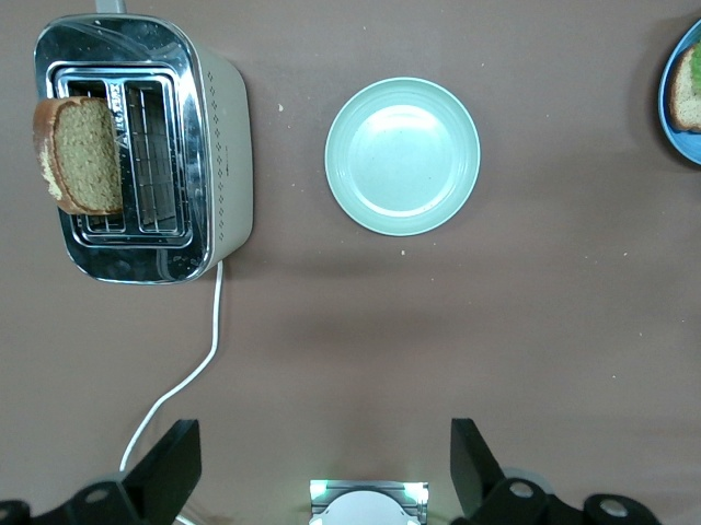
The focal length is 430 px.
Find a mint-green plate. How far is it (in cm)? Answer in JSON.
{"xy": [402, 144], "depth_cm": 55.7}
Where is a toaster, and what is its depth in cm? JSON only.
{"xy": [173, 95], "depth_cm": 38.3}
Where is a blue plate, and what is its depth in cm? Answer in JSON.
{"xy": [680, 142], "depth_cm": 54.6}
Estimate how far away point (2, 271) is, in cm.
61.7
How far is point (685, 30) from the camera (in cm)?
52.4
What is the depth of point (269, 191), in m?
0.582
